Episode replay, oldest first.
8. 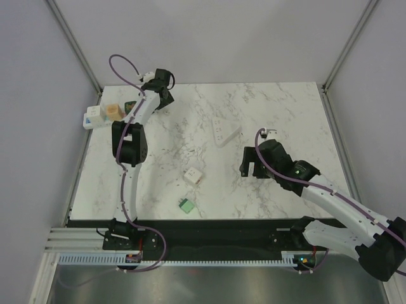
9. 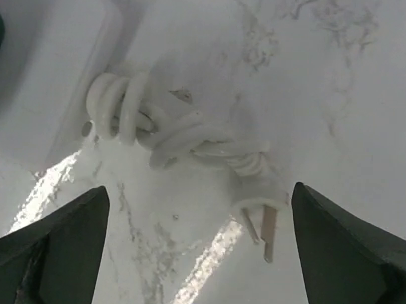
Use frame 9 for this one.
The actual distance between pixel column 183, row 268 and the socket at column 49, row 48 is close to 12.5 centimeters.
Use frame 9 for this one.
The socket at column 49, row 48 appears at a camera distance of 15.6 centimeters.
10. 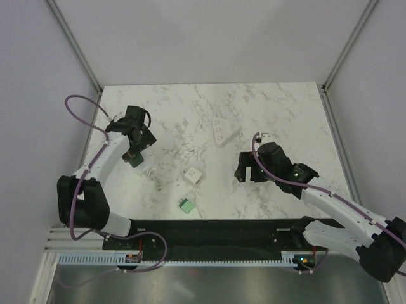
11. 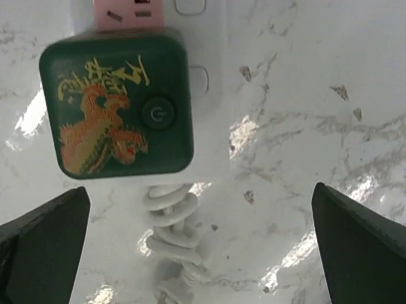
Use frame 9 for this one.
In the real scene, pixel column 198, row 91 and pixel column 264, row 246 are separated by 8.6 centimeters, point to point.
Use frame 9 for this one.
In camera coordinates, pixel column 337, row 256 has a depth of 10.0 centimeters.
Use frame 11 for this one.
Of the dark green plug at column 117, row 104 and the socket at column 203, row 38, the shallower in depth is the dark green plug.
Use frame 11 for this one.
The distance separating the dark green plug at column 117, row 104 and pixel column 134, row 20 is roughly 6.4 centimeters.
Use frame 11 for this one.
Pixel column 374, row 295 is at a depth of 9.6 centimeters.
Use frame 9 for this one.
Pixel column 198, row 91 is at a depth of 18.9 centimeters.
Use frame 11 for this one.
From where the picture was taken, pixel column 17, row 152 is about 24.8 centimeters away.
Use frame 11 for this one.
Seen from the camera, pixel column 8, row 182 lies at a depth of 25.5 centimeters.
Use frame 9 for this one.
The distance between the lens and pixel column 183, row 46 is 18.5 centimeters.
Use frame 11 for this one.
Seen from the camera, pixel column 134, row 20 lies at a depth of 19.3 centimeters.
